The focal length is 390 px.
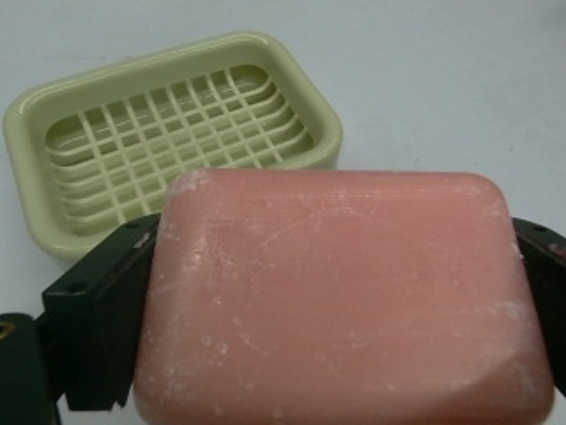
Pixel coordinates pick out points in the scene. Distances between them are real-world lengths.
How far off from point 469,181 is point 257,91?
0.427 ft

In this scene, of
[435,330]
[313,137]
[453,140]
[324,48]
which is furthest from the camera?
[324,48]

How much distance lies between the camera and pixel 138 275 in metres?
0.075

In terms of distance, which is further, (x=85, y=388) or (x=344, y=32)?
(x=344, y=32)

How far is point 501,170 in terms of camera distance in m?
0.196

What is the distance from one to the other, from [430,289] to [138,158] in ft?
0.451

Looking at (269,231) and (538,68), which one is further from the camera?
(538,68)

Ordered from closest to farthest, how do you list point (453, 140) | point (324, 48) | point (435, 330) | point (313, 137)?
point (435, 330) < point (313, 137) < point (453, 140) < point (324, 48)

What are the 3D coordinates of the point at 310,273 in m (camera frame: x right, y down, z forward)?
(0.005, 0.011, 0.070)

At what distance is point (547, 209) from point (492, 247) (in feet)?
0.476

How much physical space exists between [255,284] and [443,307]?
3.4cm

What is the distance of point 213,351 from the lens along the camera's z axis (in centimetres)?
6.5

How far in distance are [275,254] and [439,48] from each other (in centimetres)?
22.5

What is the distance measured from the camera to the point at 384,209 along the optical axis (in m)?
0.076

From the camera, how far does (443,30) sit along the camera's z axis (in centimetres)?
24.8

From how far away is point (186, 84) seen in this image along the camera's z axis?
183 millimetres

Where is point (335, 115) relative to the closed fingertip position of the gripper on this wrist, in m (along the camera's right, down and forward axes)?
(0.010, -0.048, 0.049)

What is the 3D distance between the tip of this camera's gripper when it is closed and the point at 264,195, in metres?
0.041

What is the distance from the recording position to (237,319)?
0.219 ft

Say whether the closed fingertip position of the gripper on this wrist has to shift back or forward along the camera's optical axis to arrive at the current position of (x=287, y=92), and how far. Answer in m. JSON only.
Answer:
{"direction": "forward", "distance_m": 0.066}

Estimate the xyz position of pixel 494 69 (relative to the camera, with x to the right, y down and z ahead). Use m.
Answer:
(0.131, -0.088, 0.234)

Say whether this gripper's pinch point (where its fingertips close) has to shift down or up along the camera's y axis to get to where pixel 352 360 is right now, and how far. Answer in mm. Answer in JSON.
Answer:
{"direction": "down", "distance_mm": 17}

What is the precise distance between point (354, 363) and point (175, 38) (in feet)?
0.720

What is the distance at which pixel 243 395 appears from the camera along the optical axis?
0.062 metres

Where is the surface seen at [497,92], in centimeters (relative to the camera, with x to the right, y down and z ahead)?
(12.8, -7.1, 22.4)

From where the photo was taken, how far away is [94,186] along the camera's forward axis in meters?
0.154

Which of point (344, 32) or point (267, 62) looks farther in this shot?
point (344, 32)
